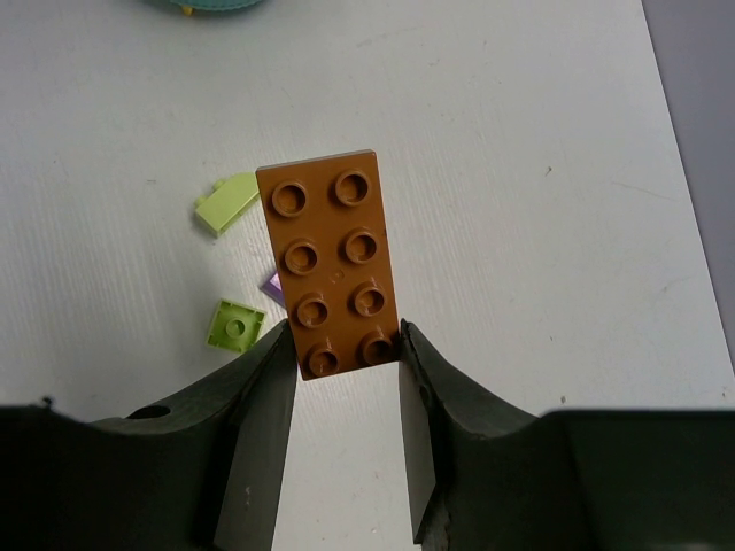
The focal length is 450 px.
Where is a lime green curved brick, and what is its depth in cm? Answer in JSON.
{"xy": [218, 211], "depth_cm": 28.6}
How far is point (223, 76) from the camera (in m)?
0.322
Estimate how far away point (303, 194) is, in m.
0.119
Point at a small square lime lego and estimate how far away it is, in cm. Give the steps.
Position in the image: (236, 326)
Opposite edges: (228, 349), (242, 306)
Size in the image = √((242 - 228)² + (349 - 306)²) = 45 px
True size ≈ 3.0 cm
Distance from the camera = focal length · true size / size in the image = 450 · 3.0 / 45 = 30.0 cm
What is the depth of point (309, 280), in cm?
12.6
